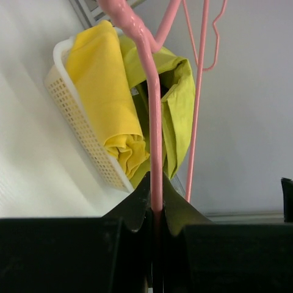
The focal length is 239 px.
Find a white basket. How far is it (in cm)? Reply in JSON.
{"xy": [75, 110], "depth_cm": 44.4}
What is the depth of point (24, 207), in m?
0.400
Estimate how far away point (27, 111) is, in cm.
43.5
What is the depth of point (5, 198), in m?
0.378
